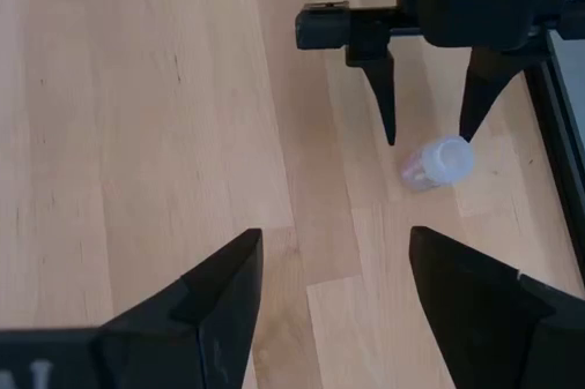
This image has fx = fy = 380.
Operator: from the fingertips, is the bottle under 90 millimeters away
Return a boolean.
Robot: False
